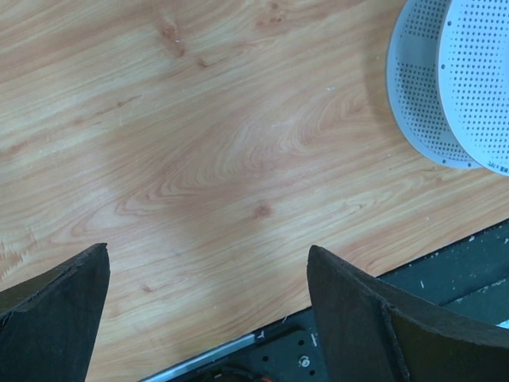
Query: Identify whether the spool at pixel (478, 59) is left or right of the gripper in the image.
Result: The answer is right.
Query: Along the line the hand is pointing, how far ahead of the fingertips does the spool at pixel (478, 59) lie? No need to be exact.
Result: I'd say 19 cm.
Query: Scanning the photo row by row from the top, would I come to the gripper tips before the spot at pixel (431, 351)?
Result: Yes.
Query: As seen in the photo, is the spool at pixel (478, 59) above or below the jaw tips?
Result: The spool at pixel (478, 59) appears above the jaw tips in the photo.
